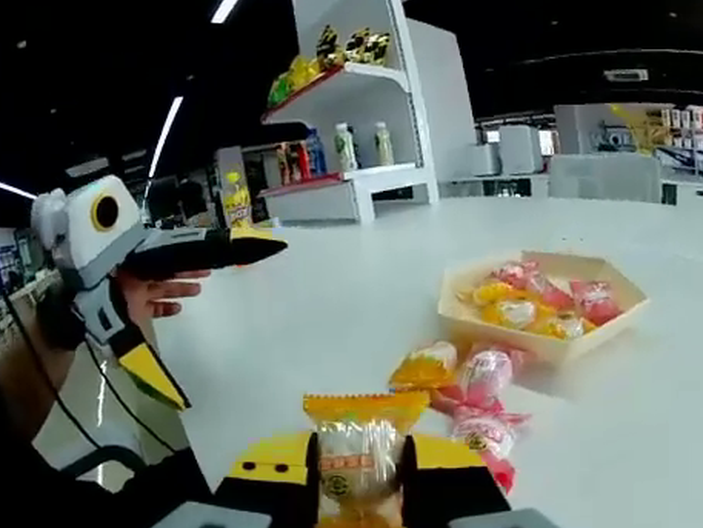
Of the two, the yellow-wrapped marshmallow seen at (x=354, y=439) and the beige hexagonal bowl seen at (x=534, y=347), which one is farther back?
beige hexagonal bowl
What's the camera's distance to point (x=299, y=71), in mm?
1158
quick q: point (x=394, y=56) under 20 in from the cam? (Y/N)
N
